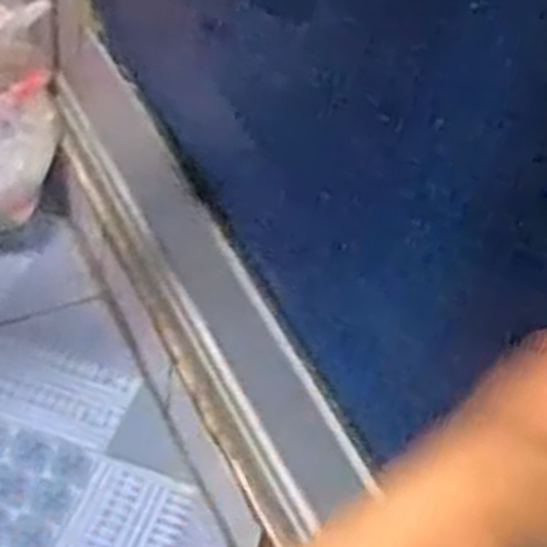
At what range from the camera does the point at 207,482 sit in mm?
789

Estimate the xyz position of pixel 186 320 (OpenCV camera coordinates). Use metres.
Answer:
(-0.061, 0.033, 0.781)

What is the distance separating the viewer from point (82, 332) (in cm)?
88.4

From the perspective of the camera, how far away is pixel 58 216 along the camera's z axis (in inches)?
37.06

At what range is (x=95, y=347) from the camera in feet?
2.871

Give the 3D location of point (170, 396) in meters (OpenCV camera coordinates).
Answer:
(-0.078, 0.092, 0.840)

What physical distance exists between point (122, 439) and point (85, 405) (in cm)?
4.3

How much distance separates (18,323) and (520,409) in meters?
0.573

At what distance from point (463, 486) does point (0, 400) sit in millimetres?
516

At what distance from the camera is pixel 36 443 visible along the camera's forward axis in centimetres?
80.8

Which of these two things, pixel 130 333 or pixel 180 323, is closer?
pixel 180 323

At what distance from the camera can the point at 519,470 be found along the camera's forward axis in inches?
15.34

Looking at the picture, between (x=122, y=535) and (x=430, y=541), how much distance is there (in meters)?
0.412

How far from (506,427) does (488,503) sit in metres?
0.027

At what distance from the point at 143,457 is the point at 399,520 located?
0.431 metres

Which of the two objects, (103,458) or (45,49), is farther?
(45,49)

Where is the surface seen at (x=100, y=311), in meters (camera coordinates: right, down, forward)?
(-0.139, 0.031, 0.900)

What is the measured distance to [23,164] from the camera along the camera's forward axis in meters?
0.867

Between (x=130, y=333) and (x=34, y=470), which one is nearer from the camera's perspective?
(x=34, y=470)

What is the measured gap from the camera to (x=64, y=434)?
814 millimetres

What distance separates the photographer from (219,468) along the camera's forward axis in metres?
0.794
